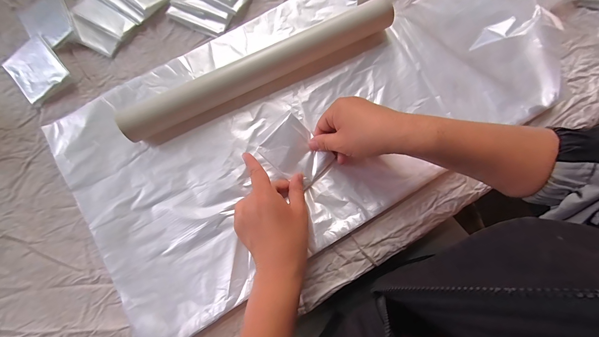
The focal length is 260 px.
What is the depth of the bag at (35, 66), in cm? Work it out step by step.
Opposite edges: (19, 48), (54, 93)
Actual size ≈ 7.7 cm
Size in the image = √((54 - 19)² + (93 - 48)²) = 57 px
Depth = focal length × actual size / size in the image = 260 × 7.7 / 57 = 35.1 cm
